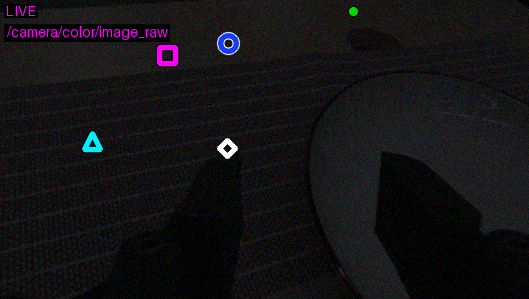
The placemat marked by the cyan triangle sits 18.9cm from the camera.
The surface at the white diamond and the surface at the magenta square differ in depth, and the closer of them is the surface at the white diamond.
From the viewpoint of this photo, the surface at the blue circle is 26.6cm away.
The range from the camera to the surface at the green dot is 33.0cm.
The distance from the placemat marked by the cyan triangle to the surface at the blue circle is 12.2cm.
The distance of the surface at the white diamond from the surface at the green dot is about 20.6cm.
